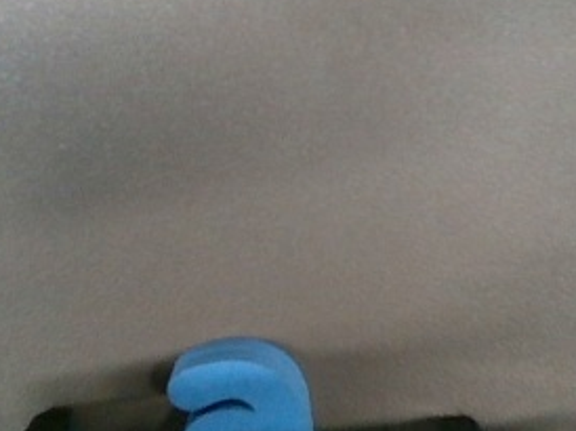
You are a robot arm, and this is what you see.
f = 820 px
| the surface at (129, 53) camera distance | 5.2 inches |
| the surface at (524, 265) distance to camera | 5.5 inches |
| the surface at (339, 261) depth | 5.6 inches |
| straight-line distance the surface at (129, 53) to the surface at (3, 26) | 0.8 inches |
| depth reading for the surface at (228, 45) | 5.1 inches |
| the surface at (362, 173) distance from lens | 5.3 inches |
